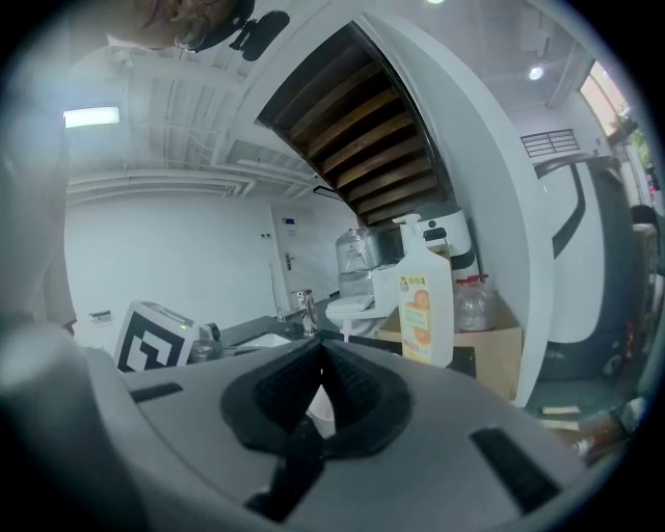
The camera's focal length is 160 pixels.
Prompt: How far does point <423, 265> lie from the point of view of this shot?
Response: 9.2 in

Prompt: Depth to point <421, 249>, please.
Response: 9.8 in

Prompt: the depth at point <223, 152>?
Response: 55.7 in

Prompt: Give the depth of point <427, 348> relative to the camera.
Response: 9.1 in

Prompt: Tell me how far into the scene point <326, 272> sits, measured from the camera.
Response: 135.6 in

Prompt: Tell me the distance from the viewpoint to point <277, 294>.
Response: 103.4 in

